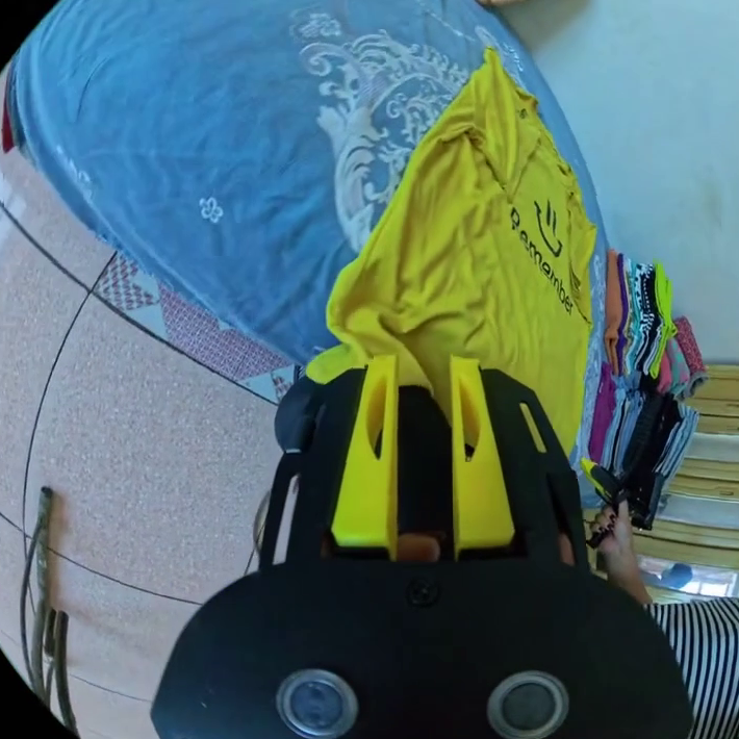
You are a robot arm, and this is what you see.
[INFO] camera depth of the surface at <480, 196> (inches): 17.7
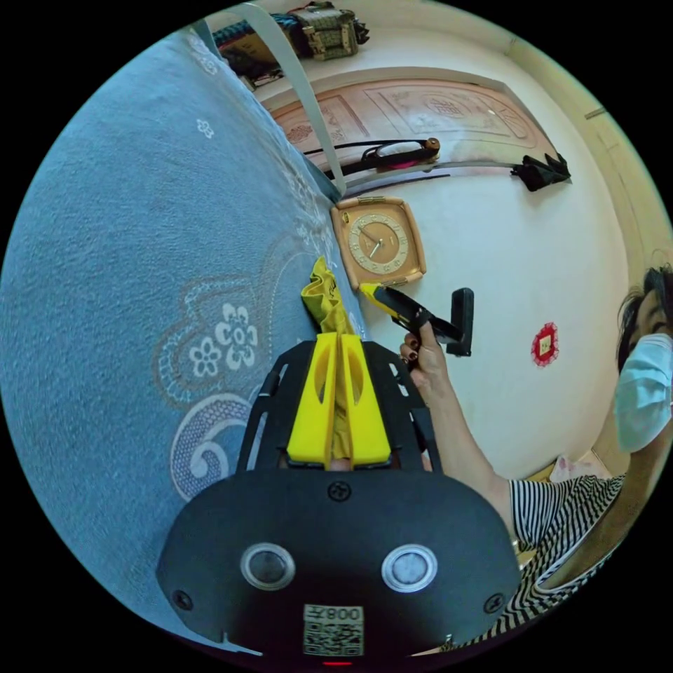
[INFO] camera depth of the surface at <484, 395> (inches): 54.7
